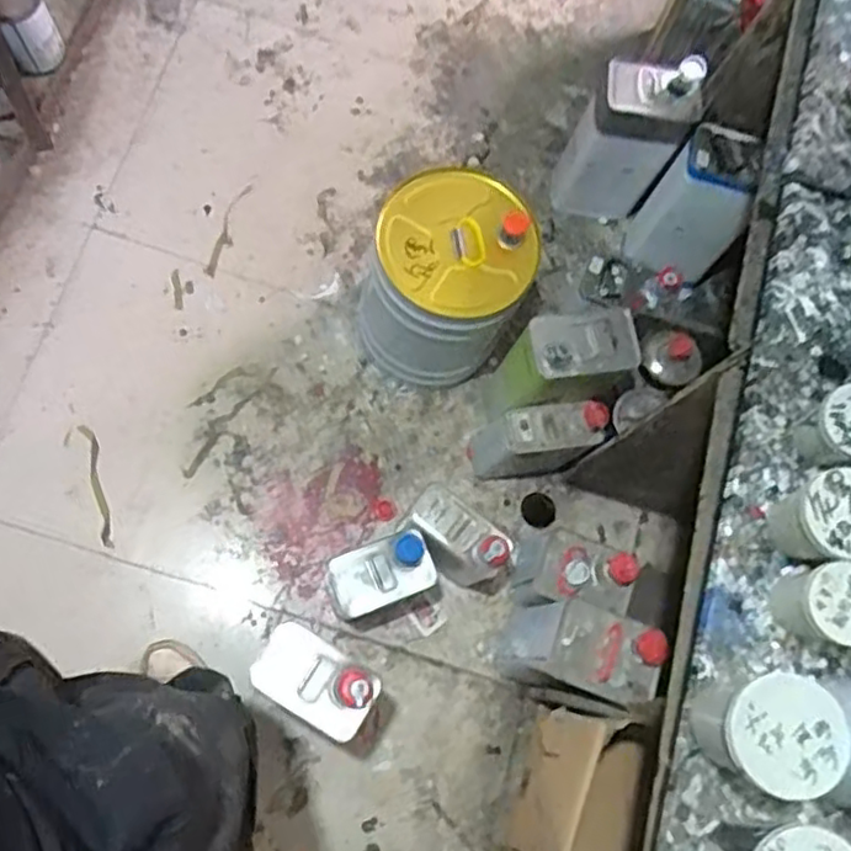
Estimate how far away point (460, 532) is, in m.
1.282
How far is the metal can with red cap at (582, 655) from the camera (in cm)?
124.1
